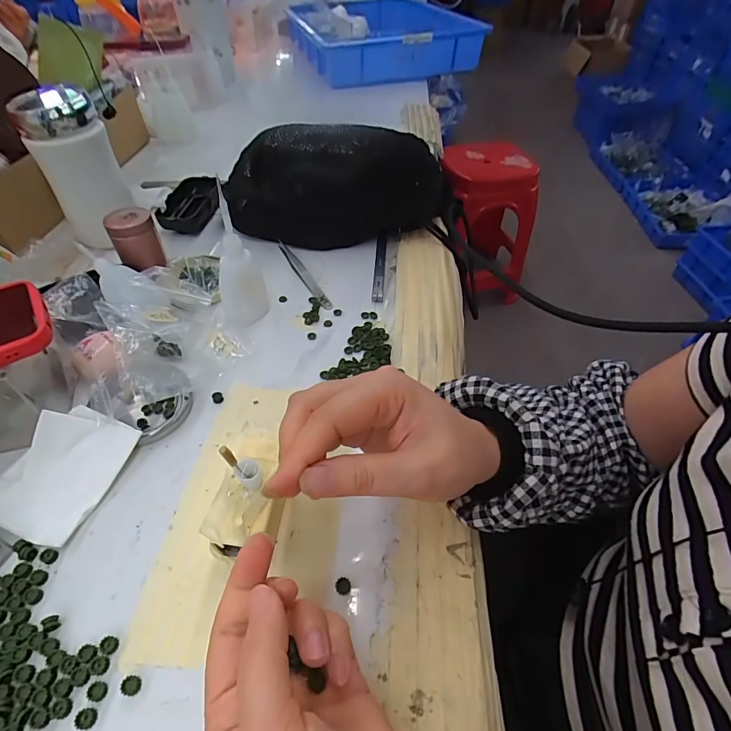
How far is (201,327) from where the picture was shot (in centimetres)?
37.8

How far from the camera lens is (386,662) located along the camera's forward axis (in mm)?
204

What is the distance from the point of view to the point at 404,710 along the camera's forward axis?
19.1 centimetres

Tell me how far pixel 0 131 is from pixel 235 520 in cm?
60.4

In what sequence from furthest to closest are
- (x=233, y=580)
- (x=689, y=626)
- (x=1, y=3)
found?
(x=1, y=3)
(x=689, y=626)
(x=233, y=580)

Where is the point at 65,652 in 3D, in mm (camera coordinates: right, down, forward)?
(-163, 156, 196)

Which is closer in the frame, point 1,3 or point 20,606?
point 20,606

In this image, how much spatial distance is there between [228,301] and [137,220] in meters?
0.122

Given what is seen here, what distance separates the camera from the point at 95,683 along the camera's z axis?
0.614 ft

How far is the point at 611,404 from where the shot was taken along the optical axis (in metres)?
0.329

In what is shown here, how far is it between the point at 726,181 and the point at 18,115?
8.746 feet

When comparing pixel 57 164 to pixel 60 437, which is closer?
pixel 60 437

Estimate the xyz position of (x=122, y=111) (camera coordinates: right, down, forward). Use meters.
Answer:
(-0.387, -0.395, 0.650)

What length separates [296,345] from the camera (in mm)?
371

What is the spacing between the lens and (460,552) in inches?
9.68

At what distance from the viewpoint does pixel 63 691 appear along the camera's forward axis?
0.184 meters

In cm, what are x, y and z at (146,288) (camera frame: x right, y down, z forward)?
(-20.0, -6.7, 36.1)

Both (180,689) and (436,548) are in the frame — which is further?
(436,548)

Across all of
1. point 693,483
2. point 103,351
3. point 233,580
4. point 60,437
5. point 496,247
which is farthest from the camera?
point 496,247

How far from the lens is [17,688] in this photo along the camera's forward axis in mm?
182

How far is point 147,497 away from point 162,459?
30 mm

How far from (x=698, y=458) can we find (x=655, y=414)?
90 millimetres
